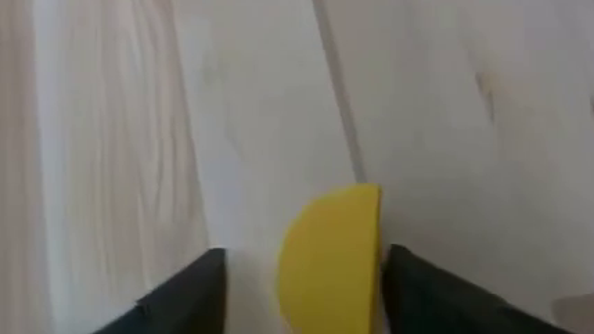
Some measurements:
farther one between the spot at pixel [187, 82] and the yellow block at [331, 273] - the spot at pixel [187, 82]
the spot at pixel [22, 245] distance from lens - 11.7 centimeters
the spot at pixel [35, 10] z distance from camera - 14.0 centimeters
